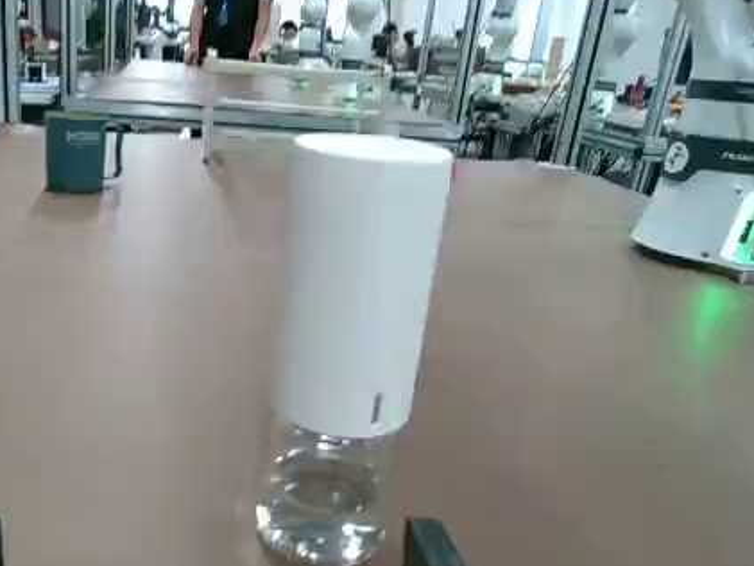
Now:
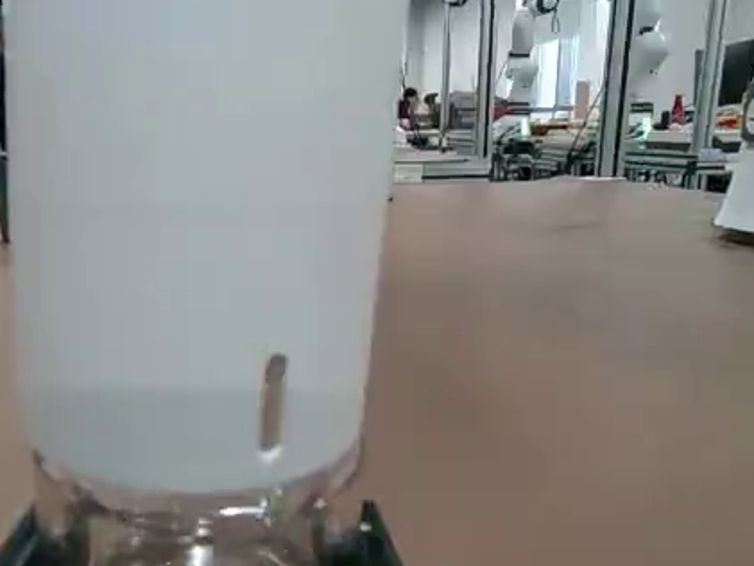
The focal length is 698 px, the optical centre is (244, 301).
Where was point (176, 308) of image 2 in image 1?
[351, 367]
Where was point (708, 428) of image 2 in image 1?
[578, 407]
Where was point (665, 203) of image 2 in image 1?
[603, 203]
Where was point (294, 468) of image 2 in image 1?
[382, 428]
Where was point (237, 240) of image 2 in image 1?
[378, 344]
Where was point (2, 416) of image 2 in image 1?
[132, 362]
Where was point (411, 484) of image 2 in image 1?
[401, 428]
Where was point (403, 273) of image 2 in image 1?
hidden
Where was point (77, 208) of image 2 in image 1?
[318, 326]
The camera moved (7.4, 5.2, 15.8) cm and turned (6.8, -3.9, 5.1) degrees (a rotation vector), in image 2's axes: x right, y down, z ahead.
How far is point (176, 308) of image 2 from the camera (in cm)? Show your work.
In image 1: (351, 367)
Lens distortion: small
Without the rotation = (351, 367) rotated by (-6.8, 3.9, -5.1) degrees = (412, 441)
Parallax in x = 412 - 176 = 236 px
Pixels from centre = 412 - 244 = 168 px
Depth = (focal length × move right - pixels from centre × move ahead) / parallax = (698 × 7.4 - 168 × 15.8) / 236 = (5165.2 - 2654.4) / 236 = 2510.8 / 236 = 10.6 cm
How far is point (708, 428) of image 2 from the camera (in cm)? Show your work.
In image 1: (578, 407)
Lens distortion: small
Without the rotation = (578, 407) rotated by (-6.8, 3.9, -5.1) degrees = (660, 465)
Parallax in x = 660 - 708 = -48 px
Pixels from centre = 660 - 244 = 416 px
Depth = (focal length × move right - pixels from centre × move ahead) / parallax = (698 × 7.4 - 416 × 15.8) / (-48) = (5165.2 - 6572.8) / (-48) = -1407.6 / (-48) = 29.3 cm
